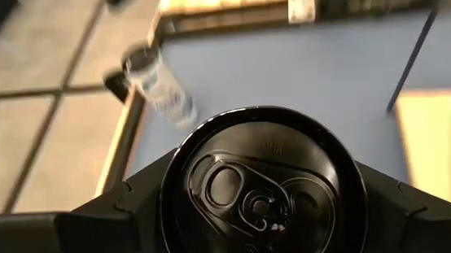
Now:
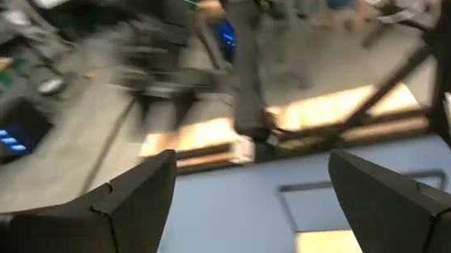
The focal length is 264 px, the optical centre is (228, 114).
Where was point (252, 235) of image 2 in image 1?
[321, 100]
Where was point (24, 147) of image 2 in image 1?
out of view
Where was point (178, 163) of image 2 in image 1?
[212, 21]
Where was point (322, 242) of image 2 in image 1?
[432, 102]
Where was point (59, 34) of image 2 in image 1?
out of view
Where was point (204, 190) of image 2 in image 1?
[251, 52]
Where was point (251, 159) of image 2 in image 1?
[312, 17]
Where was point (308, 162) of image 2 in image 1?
[389, 24]
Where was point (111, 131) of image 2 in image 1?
[91, 13]
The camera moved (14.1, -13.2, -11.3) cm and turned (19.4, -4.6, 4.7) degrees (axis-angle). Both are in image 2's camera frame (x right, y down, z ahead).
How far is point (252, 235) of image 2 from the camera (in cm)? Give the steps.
Match in image 1: (321, 100)
Lens distortion: small
Without the rotation = (321, 100) rotated by (-19.4, 4.6, -4.7) degrees = (352, 183)
Parallax in x = 352 - 252 = 100 px
Pixels from centre = 352 - 228 = 124 px
Depth = (focal length · move right - pixels from centre · move ahead) / parallax = (264 · 14.1 - 124 · (-11.3)) / 100 = (3722.4 - (-1401.2)) / 100 = 5123.6 / 100 = 51.2 cm
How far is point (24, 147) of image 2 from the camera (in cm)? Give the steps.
Match in image 1: out of view, so can't triangulate
Estimated depth ≈ 278.2 cm
